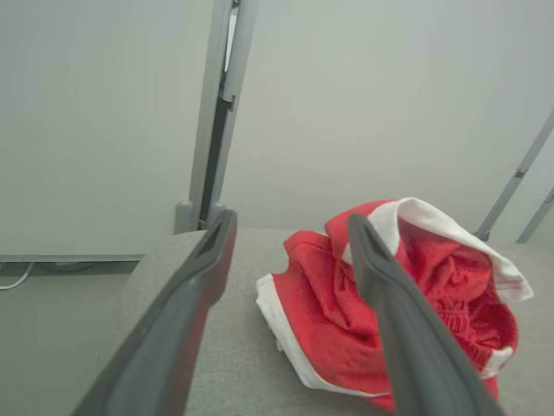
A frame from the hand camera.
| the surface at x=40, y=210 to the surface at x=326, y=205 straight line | 26.6 inches |
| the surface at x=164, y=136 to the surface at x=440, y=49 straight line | 27.0 inches |
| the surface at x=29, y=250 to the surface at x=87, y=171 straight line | 9.3 inches |
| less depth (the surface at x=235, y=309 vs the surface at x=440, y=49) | the surface at x=235, y=309 |
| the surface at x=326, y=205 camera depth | 32.3 inches |
